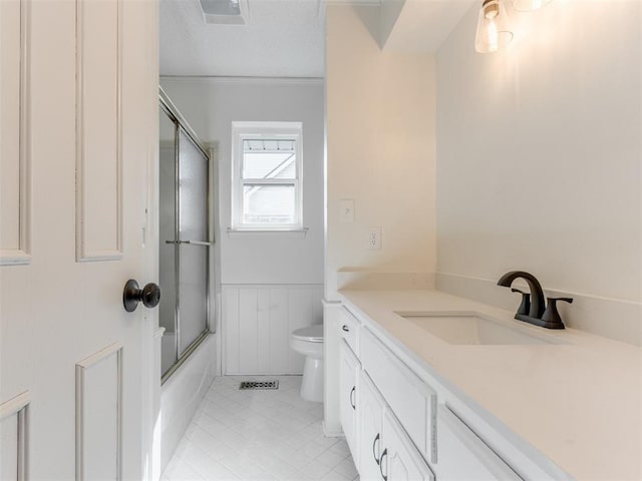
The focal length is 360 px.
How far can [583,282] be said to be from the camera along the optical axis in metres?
0.94

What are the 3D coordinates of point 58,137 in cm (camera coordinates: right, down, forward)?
(-39, -15, 54)

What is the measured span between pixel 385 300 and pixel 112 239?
105cm

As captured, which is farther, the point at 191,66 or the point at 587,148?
the point at 191,66

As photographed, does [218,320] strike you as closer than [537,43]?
No

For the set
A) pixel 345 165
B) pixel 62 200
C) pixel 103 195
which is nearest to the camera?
pixel 62 200

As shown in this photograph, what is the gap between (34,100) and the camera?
1.60 ft

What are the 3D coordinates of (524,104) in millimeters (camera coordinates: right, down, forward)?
(668, -447, 1180)

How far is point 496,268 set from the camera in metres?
1.34

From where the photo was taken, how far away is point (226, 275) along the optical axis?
2852 millimetres

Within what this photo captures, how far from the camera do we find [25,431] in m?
0.47

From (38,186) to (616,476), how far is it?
747mm

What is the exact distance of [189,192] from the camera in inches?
94.7

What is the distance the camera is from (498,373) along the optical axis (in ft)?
1.98

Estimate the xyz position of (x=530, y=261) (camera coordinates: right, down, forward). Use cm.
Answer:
(67, 7, 115)

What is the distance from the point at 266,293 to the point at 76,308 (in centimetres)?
230

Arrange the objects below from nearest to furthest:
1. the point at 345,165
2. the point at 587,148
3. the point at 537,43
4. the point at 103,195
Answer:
the point at 103,195
the point at 587,148
the point at 537,43
the point at 345,165

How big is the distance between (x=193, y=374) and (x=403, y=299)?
140cm

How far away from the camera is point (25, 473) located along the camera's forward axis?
0.47m

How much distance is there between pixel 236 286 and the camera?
9.36 ft

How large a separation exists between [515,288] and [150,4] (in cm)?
134

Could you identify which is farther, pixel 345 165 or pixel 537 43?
pixel 345 165

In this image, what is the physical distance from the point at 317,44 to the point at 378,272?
155 centimetres
